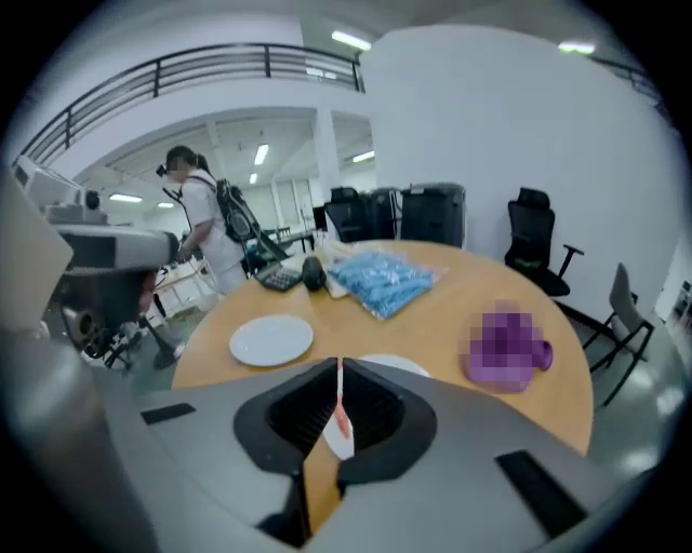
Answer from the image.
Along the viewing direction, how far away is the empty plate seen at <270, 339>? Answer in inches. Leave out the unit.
11.5
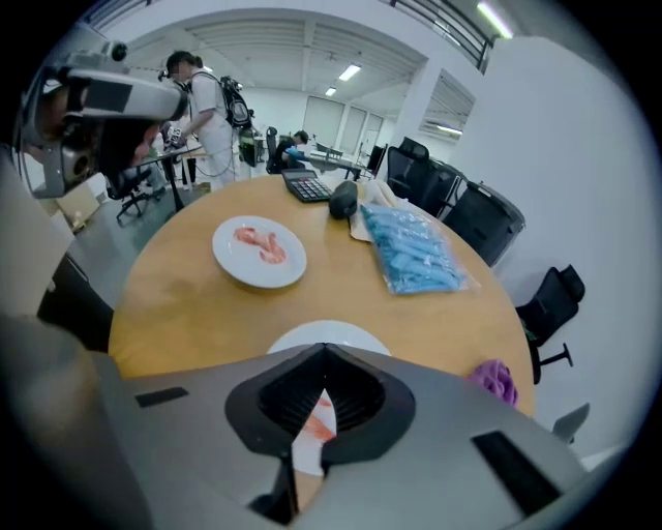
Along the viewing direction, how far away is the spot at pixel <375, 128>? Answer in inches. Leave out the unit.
151.9
